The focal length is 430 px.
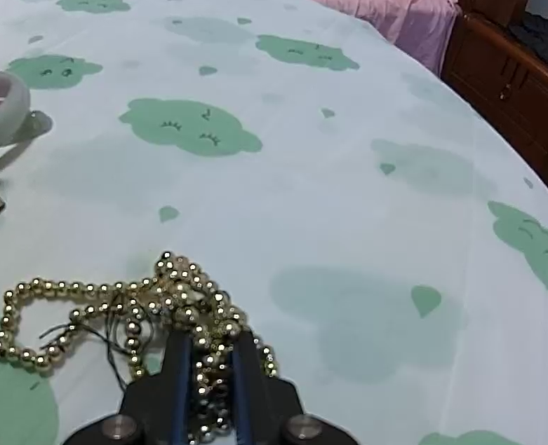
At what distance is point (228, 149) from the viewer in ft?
0.635

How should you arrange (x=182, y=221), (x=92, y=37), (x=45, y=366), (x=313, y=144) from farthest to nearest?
(x=92, y=37) → (x=313, y=144) → (x=182, y=221) → (x=45, y=366)

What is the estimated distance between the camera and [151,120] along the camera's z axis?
201 mm

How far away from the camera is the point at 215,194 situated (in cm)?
17.1

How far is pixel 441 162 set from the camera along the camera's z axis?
21.2 centimetres

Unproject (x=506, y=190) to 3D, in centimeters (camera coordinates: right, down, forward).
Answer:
(12.4, -1.7, 20.3)

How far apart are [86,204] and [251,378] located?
0.102 meters

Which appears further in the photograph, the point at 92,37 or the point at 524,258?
the point at 92,37

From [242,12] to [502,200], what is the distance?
0.784 feet

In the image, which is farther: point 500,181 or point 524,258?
point 500,181

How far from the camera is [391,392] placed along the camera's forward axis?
0.120 meters

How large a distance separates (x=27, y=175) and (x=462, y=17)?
141.4cm

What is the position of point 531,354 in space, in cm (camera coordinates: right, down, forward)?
(9.8, 4.7, 13.4)

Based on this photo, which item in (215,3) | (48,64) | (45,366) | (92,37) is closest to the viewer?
(45,366)

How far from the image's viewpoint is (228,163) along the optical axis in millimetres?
187

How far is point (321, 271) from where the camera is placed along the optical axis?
5.98 inches

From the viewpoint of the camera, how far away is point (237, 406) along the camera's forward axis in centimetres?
9.3

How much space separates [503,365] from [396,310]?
45 millimetres

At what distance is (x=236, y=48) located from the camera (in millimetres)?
269

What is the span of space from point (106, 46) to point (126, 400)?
9.54 inches

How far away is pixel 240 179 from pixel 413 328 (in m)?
0.092

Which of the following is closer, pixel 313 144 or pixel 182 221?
pixel 182 221

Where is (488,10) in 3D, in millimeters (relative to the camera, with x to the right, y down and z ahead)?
(743, -695, 1179)
